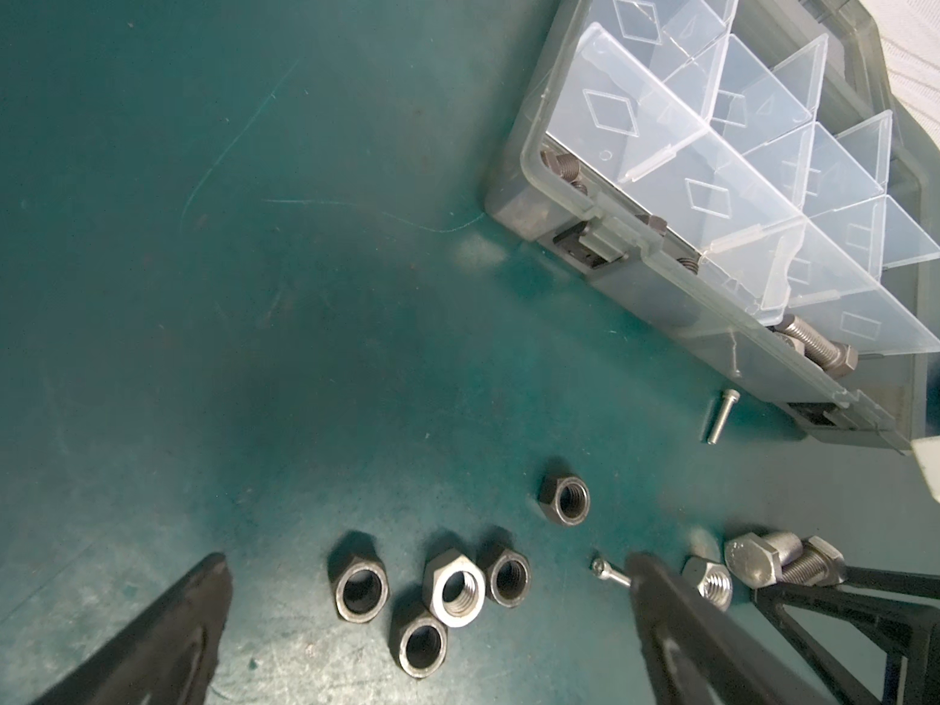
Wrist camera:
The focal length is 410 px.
For a vector drawn from the silver bolt located at 731,394 to the silver nut located at 453,601 in image coordinates, does its horizontal component point right or left? Answer in JSON.
Answer:
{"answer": "left"}
Which direction, left or right, must x grow across the image so that the silver nut located at 453,601 gets a larger x than the silver bolt located at 731,394? Answer in JSON.
Answer:
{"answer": "left"}
If a fog effect that thickens with distance were added to this image, which of the silver bolt located at 731,394 or the silver nut located at 453,601 would look more washed out? Answer in JSON.
Answer:
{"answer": "the silver bolt"}
